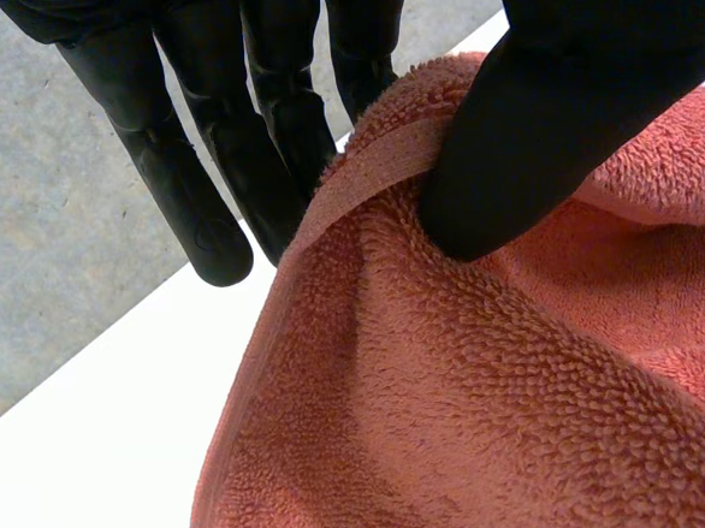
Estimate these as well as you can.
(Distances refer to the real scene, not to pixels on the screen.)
The spot at pixel (4, 75) lies at a distance from the spot at pixel (176, 273) of about 0.286m.
The camera is separated from the spot at pixel (176, 273) by 0.632m.
The image puts the spot at pixel (80, 187) at a depth of 0.561m.
The z-distance from the camera to the spot at pixel (66, 516) is 0.338m.
The spot at pixel (66, 516) and the spot at pixel (80, 187) are 0.376m apart.
Taking depth into account, the spot at pixel (194, 280) and the spot at pixel (206, 303) are 0.086m apart.
The spot at pixel (206, 303) lies at roughly 0.502m from the camera.
The image puts the spot at pixel (4, 75) at a depth of 0.503m.
